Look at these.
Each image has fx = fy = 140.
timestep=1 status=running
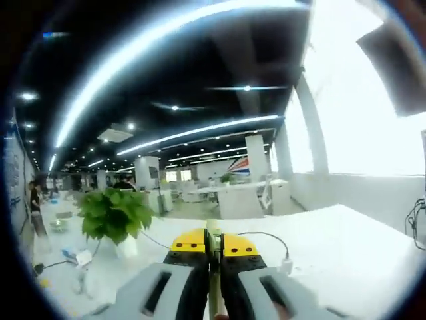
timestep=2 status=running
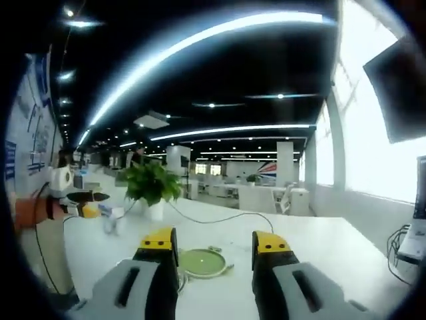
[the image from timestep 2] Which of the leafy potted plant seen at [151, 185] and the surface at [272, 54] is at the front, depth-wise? The leafy potted plant seen at [151, 185].
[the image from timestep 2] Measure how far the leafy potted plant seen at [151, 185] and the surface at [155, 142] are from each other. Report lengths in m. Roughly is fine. 5.0 metres.
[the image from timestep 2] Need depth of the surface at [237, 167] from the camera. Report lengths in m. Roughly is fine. 5.0 metres.
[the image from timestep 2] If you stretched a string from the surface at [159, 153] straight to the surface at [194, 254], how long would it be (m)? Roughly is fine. 5.2 metres.
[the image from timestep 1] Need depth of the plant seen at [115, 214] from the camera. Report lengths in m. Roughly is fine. 0.4 metres.
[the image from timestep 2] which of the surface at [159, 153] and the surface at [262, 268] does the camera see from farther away The surface at [159, 153].
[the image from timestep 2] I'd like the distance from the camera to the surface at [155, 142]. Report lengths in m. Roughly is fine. 5.0 metres.
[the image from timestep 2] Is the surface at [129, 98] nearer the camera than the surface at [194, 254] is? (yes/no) No.
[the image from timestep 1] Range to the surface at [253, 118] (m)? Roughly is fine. 4.0 metres.
